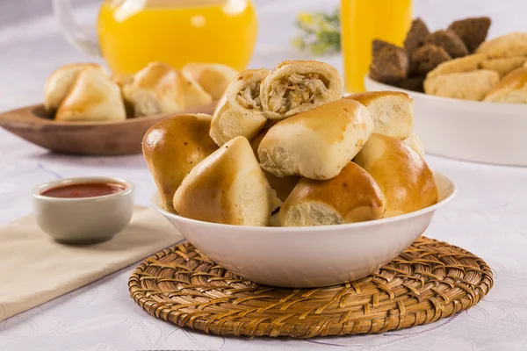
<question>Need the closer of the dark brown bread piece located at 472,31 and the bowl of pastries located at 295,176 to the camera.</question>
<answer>bowl of pastries</answer>
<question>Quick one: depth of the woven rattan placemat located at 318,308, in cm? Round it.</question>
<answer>73</answer>
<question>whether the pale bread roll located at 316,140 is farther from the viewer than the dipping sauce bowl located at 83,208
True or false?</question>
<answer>False</answer>
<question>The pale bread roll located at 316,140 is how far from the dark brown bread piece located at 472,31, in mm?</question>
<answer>649</answer>
